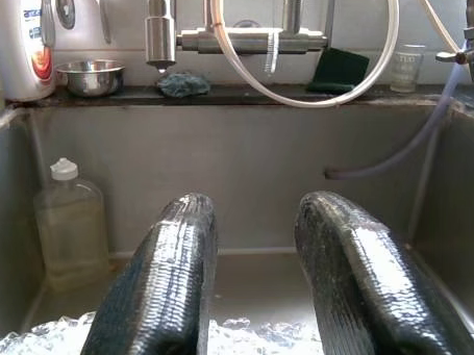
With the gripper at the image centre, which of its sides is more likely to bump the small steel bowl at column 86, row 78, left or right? Left.
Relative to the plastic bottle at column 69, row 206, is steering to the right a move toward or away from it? Away from.
